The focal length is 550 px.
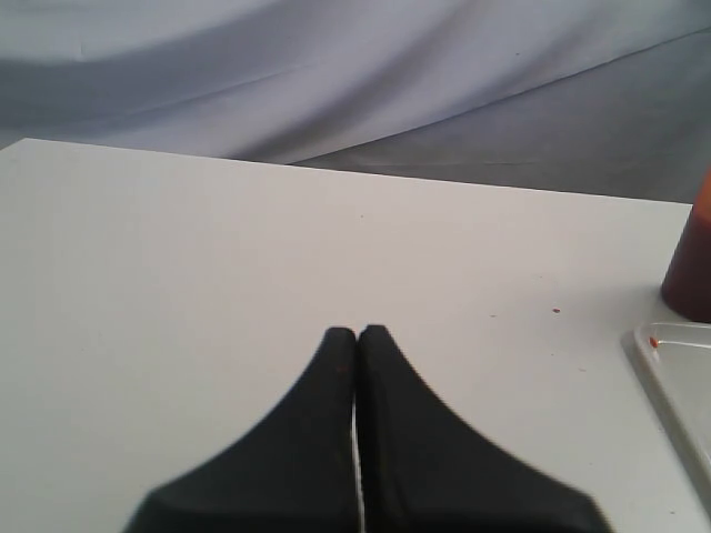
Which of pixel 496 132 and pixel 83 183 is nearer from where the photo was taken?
pixel 83 183

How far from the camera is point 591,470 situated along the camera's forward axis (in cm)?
32.0

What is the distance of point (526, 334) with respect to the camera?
16.61 inches

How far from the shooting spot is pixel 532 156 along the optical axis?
105.9 cm

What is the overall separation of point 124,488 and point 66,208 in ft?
1.175

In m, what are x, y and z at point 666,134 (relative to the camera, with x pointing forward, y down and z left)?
(1.046, -0.203, -0.591)

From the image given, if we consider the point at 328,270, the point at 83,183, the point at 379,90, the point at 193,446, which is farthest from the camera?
the point at 379,90

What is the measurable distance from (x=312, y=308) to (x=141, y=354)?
0.130 metres

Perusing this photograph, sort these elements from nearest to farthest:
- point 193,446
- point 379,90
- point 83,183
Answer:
point 193,446, point 83,183, point 379,90

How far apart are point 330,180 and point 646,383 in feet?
1.286

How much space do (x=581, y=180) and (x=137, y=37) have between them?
84.6 cm

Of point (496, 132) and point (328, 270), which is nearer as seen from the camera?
point (328, 270)

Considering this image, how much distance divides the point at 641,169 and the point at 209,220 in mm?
886

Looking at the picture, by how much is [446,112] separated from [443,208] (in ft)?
1.542

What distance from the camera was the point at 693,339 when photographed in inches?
16.57

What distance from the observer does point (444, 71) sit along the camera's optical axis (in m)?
0.983

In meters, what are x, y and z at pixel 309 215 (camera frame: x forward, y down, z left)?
(0.572, -0.027, 0.046)

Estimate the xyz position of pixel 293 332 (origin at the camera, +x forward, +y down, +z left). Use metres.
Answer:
(0.412, 0.068, 0.045)

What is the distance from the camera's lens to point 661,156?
41.86 inches

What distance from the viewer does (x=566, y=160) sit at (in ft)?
3.489

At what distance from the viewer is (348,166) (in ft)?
3.461

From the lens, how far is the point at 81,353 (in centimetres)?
38.6
